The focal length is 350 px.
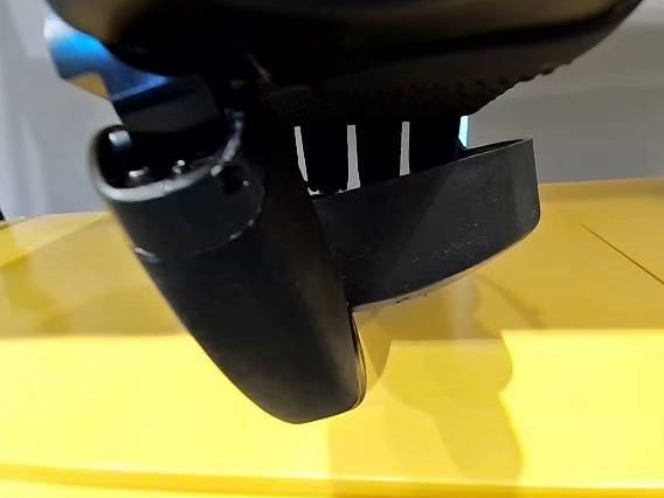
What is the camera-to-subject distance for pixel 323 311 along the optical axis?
2.71 inches

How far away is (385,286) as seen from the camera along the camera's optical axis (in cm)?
8.2

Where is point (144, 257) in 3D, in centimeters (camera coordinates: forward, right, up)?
(5.9, -3.1, -0.1)

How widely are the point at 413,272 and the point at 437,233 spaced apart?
1.1 centimetres

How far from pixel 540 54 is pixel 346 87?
0.102 ft

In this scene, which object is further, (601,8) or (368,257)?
(368,257)

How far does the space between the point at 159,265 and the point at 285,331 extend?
2.4 cm

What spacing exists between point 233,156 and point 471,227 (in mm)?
58

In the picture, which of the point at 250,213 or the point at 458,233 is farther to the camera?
the point at 458,233

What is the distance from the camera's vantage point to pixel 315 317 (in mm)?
67

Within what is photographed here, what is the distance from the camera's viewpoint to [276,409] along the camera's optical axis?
75mm

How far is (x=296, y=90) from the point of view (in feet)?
0.207

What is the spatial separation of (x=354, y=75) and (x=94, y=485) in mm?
195

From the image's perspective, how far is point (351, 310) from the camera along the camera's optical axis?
0.268ft

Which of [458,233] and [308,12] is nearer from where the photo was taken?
[308,12]

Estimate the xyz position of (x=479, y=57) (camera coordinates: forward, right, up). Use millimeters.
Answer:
(54, 23, 30)

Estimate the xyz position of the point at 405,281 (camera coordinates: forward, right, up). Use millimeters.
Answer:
(82, 17, -7)

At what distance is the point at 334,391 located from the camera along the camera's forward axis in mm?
75

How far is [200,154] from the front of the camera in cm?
5.6

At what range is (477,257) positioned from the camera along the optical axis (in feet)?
0.275
